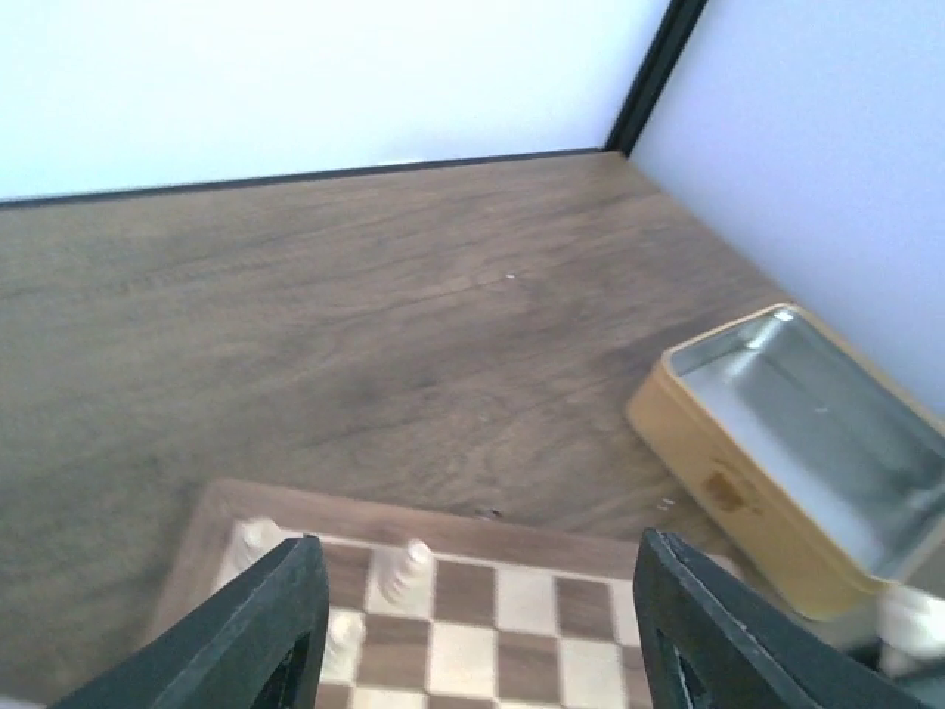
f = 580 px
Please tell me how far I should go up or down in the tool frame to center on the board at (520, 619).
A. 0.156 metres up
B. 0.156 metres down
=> B. 0.156 metres down
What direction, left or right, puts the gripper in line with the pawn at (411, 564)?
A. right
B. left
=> B. left
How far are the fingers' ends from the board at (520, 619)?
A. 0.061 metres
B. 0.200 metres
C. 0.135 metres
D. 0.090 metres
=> B. 0.200 metres
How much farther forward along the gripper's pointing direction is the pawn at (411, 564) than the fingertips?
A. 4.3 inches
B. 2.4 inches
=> A. 4.3 inches
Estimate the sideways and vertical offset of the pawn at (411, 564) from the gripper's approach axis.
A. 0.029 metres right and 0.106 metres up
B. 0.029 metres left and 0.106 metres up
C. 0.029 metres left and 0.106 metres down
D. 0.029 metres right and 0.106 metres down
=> C. 0.029 metres left and 0.106 metres down
